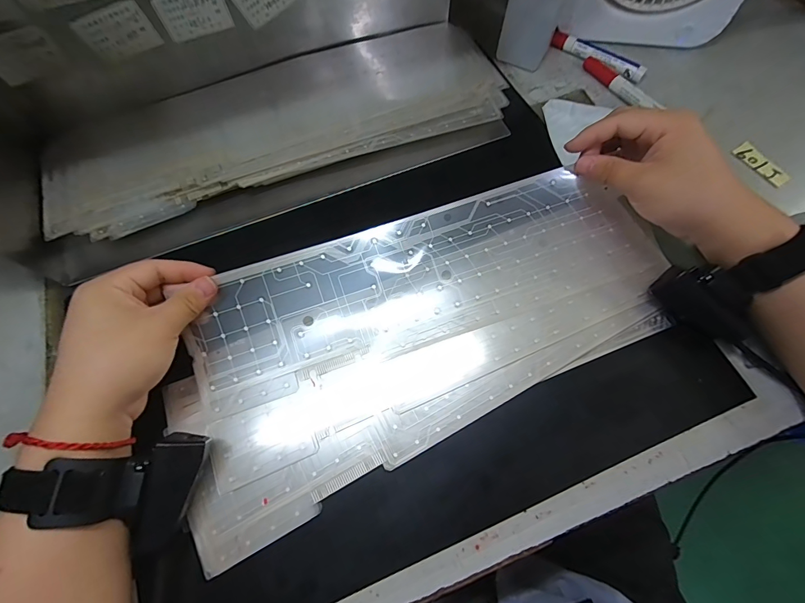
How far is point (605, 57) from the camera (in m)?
0.430
